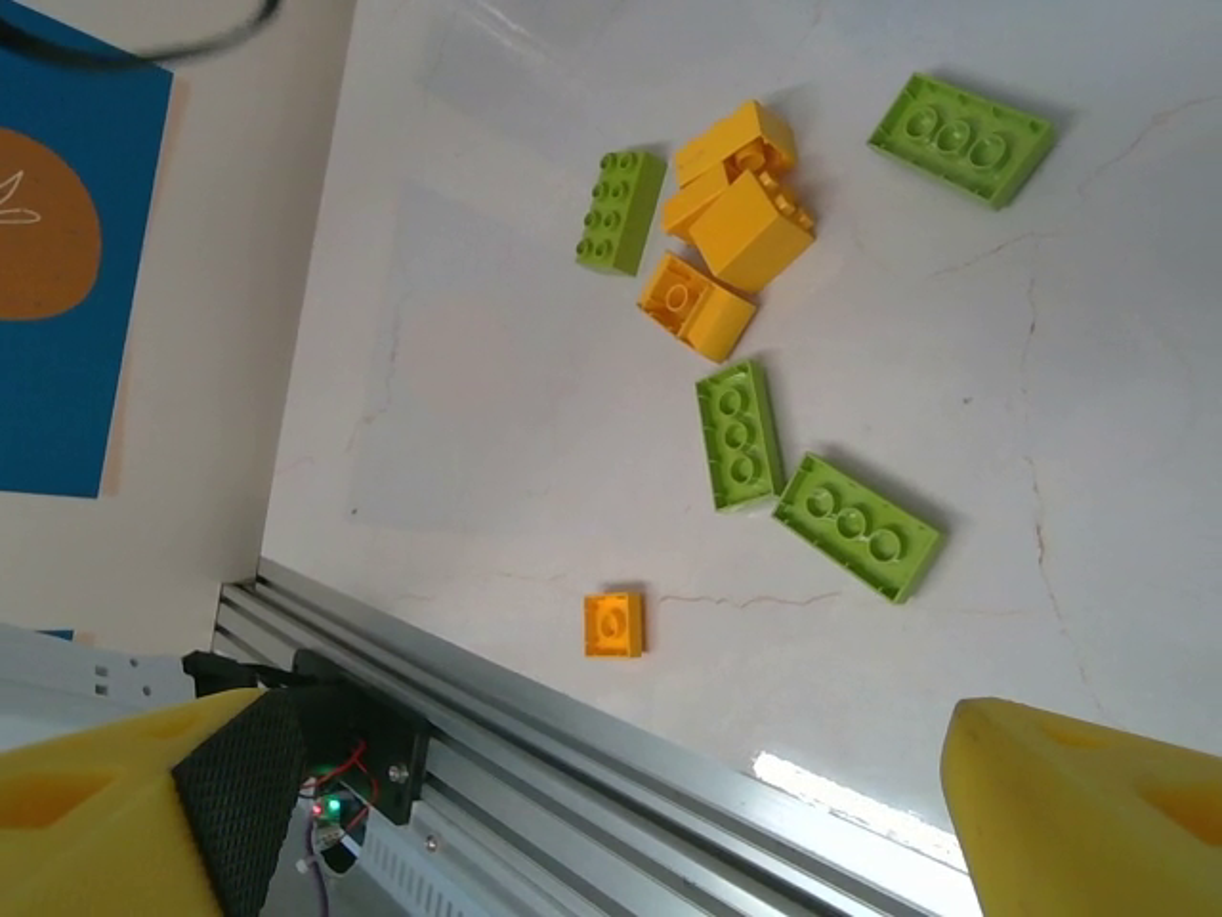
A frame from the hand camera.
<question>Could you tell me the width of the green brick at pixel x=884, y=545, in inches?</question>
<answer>1.2 in.</answer>
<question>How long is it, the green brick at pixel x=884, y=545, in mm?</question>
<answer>65 mm.</answer>
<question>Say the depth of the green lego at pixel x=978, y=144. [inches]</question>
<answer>10.9 in.</answer>
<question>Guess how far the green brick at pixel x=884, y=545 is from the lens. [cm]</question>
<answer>28.5 cm.</answer>
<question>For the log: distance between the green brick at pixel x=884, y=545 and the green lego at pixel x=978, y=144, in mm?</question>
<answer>154 mm.</answer>
